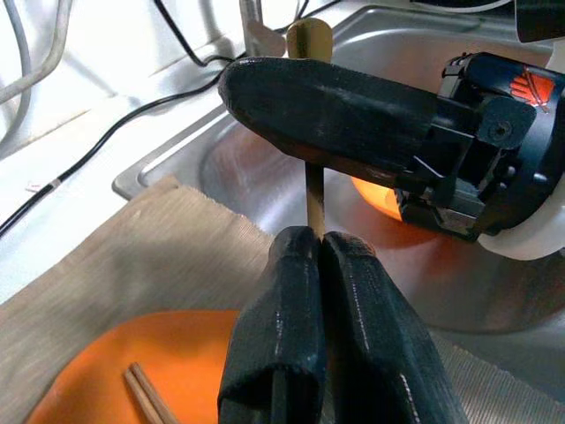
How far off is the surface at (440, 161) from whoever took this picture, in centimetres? It's roughly 11.1 cm from the lens.
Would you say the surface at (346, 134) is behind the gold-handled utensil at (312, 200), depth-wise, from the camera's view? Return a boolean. False
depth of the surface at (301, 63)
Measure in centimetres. 10.1 cm from the camera.
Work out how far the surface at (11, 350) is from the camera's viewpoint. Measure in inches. The depth is 9.4 in.
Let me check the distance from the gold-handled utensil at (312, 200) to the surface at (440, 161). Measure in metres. About 0.042 m apart.
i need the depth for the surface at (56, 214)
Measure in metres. 0.329 m from the camera.
